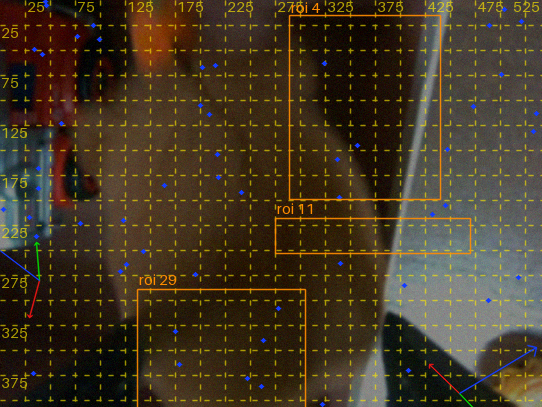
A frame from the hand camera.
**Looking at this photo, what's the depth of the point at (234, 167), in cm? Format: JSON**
{"answer_cm": 10.4}

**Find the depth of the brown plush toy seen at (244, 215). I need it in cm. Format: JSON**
{"answer_cm": 10.0}

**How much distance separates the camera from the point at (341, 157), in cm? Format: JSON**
{"answer_cm": 10.4}

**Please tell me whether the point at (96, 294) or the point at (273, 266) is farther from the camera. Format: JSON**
{"answer": "point at (96, 294)"}

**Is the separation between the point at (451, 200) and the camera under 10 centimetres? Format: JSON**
{"answer": false}

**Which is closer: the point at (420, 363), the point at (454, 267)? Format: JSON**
{"answer": "point at (420, 363)"}

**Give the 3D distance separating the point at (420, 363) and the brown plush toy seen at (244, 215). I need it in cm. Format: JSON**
{"answer_cm": 5.4}

